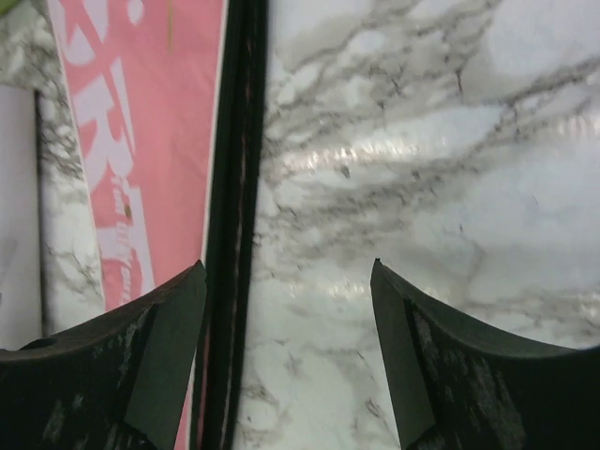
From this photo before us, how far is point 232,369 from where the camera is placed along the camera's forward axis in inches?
11.19

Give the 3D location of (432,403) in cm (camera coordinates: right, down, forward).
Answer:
(2.9, 3.9, 8.1)

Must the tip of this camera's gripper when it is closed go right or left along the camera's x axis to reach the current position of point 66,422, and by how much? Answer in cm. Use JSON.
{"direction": "left", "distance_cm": 3.5}

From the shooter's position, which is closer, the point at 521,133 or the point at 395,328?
the point at 395,328

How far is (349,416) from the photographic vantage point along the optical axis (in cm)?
24.4

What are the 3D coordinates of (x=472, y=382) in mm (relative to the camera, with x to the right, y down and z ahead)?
(29, 26, 62)

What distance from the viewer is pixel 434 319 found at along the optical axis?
90mm

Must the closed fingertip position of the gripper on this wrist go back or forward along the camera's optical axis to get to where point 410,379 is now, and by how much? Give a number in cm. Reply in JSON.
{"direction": "back", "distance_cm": 5.2}

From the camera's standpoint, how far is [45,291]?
0.423 meters

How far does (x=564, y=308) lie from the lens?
0.176 m

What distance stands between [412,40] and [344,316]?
164 millimetres

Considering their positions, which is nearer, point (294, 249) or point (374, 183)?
point (374, 183)

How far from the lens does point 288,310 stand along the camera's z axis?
0.841 ft

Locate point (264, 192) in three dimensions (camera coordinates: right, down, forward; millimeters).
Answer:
(-26, -23, 252)

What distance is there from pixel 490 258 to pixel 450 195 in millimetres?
38

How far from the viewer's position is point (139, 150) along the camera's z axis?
26.9 centimetres

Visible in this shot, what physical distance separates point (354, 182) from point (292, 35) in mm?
99

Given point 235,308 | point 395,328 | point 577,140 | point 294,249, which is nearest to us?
point 395,328

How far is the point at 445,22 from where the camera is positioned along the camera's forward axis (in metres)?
0.183

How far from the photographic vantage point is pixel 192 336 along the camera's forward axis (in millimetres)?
131

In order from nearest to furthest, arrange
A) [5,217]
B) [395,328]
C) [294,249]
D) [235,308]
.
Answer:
[395,328]
[294,249]
[235,308]
[5,217]

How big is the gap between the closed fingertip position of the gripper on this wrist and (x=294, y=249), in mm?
98

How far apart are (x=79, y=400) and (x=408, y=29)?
0.686 feet

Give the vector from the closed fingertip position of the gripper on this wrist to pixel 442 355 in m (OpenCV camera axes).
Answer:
(0.035, 0.007, -0.073)

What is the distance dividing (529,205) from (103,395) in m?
0.188

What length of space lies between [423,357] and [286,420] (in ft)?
0.722

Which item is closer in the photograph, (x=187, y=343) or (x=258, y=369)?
(x=187, y=343)
